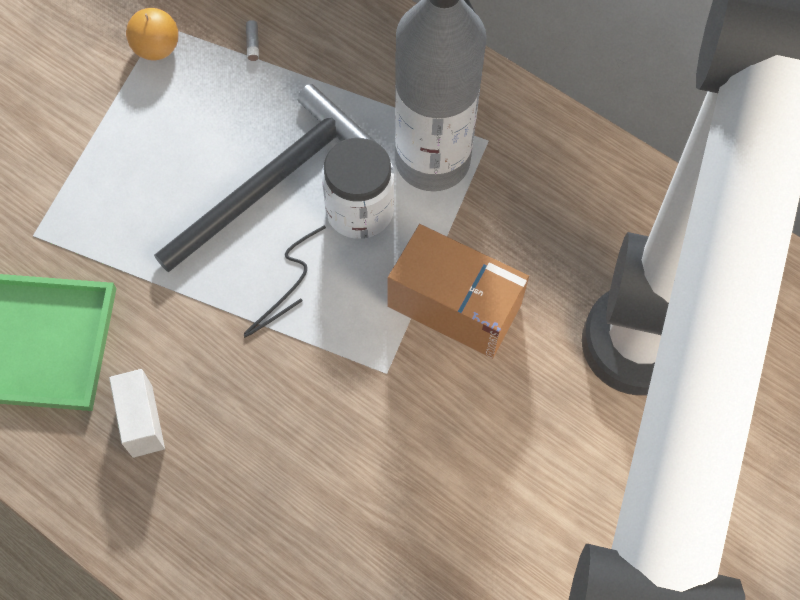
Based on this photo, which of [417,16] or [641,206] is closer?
[417,16]

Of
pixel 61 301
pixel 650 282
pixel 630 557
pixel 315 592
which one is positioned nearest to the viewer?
pixel 630 557

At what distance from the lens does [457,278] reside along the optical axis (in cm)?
115.6

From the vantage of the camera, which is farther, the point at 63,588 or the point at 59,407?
the point at 63,588

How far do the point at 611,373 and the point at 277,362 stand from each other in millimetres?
354

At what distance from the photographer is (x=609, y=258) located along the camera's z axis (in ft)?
4.123

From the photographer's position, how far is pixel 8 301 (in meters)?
1.227

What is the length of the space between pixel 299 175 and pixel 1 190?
34.1 centimetres

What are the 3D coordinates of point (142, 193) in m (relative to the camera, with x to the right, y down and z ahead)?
(-0.294, -0.122, 1.283)

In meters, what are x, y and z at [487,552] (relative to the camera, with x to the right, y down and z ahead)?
(0.088, 0.254, 1.128)

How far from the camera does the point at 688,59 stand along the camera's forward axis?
4.793 feet

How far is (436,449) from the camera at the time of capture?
116.9 cm

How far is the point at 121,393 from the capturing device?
3.717ft

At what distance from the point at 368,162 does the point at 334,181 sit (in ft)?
0.138

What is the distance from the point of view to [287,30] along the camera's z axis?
137.4cm

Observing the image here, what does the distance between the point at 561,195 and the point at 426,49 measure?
302 millimetres

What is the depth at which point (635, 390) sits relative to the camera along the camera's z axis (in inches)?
46.32
